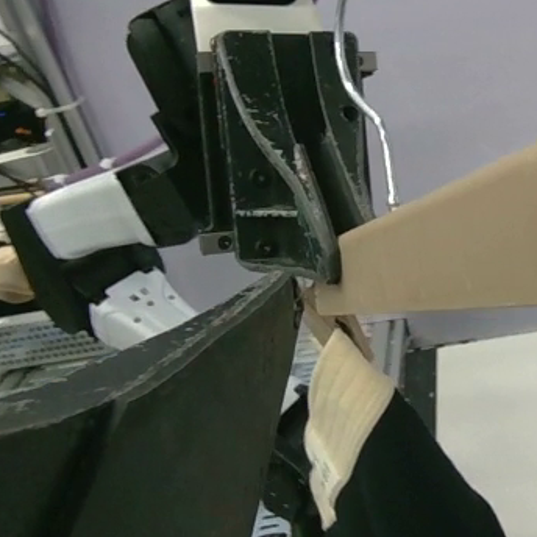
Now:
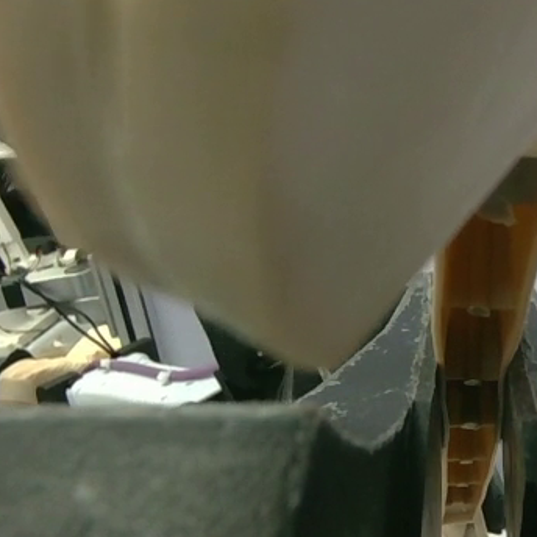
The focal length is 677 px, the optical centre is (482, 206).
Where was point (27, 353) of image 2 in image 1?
[6, 242]
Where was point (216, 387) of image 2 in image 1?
hidden
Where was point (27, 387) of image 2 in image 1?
[13, 271]
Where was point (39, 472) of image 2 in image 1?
on the gripper
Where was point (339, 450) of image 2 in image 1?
on the gripper
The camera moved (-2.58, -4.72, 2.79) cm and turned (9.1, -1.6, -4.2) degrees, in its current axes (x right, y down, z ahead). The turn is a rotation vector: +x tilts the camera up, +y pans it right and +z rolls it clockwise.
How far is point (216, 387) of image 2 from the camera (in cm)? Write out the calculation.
Same point in image 1: hidden, so can't triangulate
Depth ≈ 48.9 cm
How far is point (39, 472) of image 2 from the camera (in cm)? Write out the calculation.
Same point in image 1: it moves with the camera, so can't triangulate
Depth ≈ 3.2 cm
